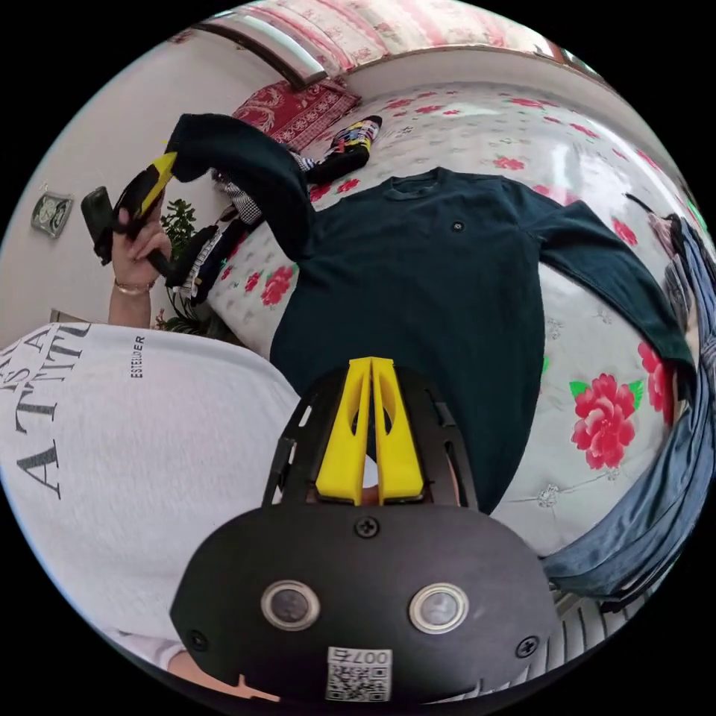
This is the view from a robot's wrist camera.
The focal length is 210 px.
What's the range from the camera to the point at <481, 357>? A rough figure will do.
239 mm.
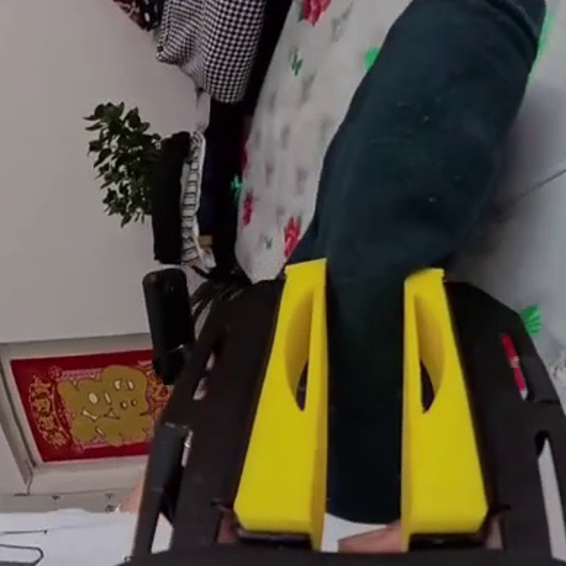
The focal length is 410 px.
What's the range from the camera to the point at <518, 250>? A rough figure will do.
200 mm.
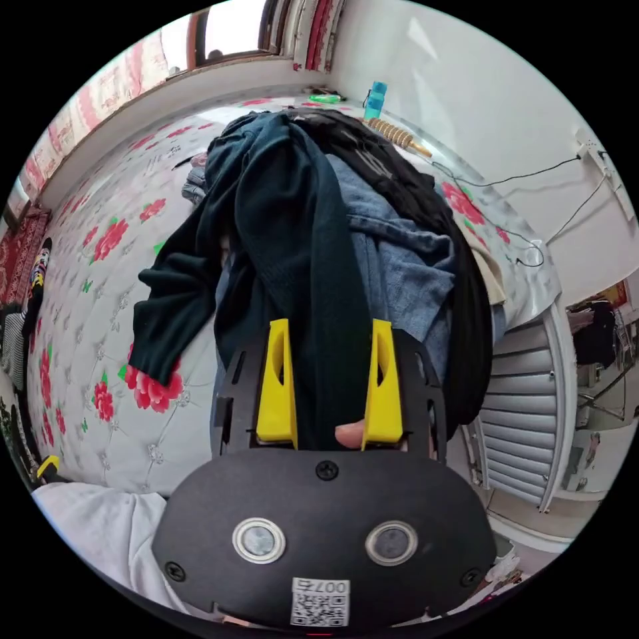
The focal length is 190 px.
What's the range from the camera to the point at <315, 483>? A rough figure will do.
41 mm.
